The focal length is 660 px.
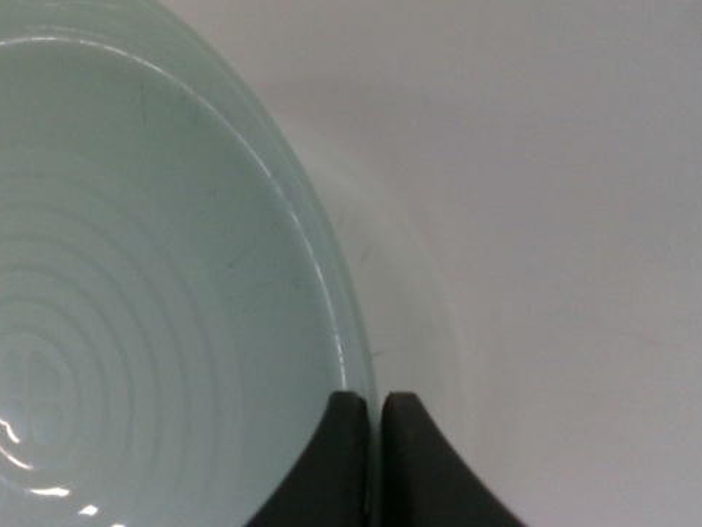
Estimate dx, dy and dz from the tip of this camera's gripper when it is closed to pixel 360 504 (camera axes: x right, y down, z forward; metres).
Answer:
(-0.002, 0.000, -0.030)

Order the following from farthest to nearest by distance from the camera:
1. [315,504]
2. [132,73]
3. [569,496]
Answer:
[569,496], [132,73], [315,504]

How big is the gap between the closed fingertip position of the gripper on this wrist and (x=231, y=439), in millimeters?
30

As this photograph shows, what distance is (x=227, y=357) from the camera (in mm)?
130

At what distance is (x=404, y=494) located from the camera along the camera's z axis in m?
0.088

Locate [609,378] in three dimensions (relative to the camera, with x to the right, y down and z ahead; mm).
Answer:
(70, 31, 182)

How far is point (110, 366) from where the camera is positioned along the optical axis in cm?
13.5

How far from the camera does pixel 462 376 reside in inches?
7.61

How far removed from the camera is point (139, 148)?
0.425 ft

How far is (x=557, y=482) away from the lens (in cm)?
18.4

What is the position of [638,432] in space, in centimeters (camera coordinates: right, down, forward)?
(7.6, 4.5, 17.9)

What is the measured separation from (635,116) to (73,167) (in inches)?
5.76

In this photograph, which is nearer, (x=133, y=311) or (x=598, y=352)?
(x=133, y=311)

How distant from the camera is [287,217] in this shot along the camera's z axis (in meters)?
0.203

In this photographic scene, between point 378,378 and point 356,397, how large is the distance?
8.5cm

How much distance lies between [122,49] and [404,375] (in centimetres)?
11.6

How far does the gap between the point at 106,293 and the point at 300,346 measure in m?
0.042

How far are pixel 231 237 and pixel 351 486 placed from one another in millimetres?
60

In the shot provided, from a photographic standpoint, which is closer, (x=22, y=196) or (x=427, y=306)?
(x=22, y=196)

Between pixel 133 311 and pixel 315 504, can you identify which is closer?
pixel 315 504

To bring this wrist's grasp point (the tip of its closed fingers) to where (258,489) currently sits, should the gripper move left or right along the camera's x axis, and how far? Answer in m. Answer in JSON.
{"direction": "left", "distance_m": 0.022}

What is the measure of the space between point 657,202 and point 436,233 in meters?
0.060

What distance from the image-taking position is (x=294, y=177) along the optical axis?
205 mm

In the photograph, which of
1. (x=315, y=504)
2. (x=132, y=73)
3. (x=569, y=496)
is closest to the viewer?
(x=315, y=504)

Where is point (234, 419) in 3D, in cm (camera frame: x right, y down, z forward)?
(-2.3, 3.1, 13.1)

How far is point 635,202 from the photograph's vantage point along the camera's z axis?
184mm

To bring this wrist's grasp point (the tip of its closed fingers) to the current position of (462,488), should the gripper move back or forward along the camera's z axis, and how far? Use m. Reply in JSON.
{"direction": "back", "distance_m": 0.035}
